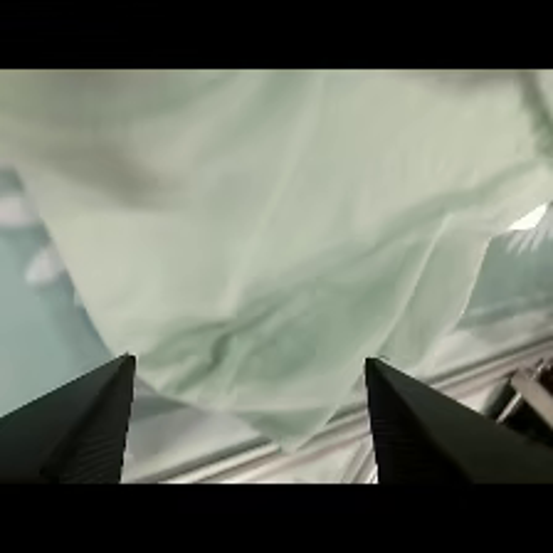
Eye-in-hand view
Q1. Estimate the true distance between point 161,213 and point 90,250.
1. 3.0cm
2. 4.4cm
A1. 1.

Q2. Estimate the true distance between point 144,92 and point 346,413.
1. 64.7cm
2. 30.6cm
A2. 2.

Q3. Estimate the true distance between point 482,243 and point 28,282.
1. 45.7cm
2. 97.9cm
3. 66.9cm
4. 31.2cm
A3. 4.

